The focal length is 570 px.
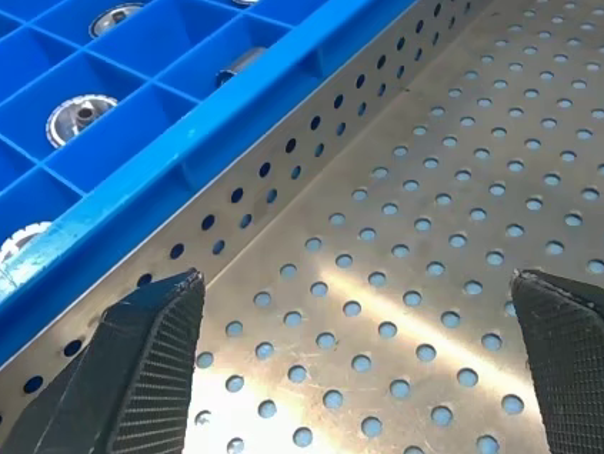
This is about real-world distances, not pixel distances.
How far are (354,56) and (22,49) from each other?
0.191m

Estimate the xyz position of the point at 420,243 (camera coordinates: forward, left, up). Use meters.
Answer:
(0.230, -0.048, -0.007)

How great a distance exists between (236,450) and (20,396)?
0.233 ft

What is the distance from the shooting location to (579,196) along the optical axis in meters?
0.235

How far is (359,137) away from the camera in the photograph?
0.271 metres

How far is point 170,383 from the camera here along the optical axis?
0.078 metres

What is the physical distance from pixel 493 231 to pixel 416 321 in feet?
0.173

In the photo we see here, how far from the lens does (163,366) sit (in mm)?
75

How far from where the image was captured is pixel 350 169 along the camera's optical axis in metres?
0.260

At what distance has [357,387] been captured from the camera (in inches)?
7.71

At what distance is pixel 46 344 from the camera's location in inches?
6.75

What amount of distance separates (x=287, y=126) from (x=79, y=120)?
108mm

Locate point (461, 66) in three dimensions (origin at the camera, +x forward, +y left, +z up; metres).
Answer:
(0.295, -0.084, 0.084)

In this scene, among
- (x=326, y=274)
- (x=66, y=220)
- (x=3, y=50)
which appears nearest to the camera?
(x=66, y=220)

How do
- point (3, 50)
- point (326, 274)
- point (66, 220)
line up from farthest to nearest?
point (3, 50)
point (326, 274)
point (66, 220)

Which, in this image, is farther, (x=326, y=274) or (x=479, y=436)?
(x=326, y=274)

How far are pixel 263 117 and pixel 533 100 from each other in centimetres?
13.6

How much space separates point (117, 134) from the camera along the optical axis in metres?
0.248

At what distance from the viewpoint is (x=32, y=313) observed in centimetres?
17.2

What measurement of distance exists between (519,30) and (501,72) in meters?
0.037

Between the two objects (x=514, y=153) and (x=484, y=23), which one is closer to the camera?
(x=514, y=153)

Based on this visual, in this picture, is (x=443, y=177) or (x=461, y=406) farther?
(x=443, y=177)

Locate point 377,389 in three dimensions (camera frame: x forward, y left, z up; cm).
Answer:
(19.5, -2.6, -5.6)
